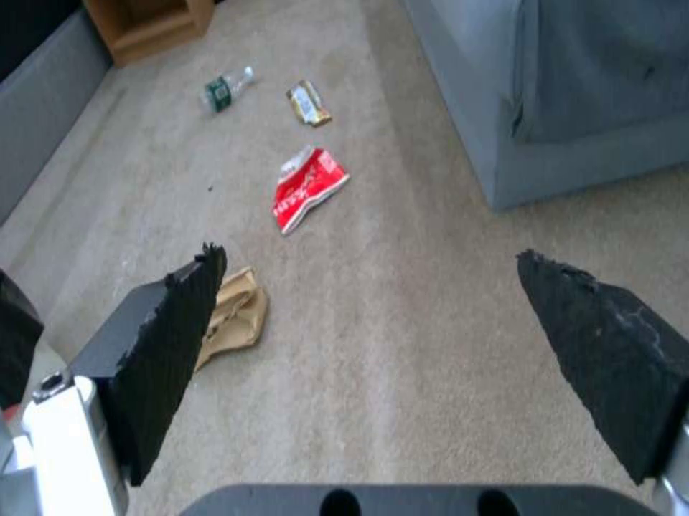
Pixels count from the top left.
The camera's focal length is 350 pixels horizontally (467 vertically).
At what distance from the camera does the spot at pixel column 141, row 39 appear, in millimetres?
=> 1466 millimeters.
If you measured from the camera, how much farther would the spot at pixel column 202, row 209 be than the spot at pixel column 603, row 152, in millimetres?
=> Just about 283 millimeters.
Locate a paper bag and estimate the distance from the camera (millimetres).
=> column 234, row 316, 551 millimeters
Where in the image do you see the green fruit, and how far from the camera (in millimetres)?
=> I can't see the green fruit here.
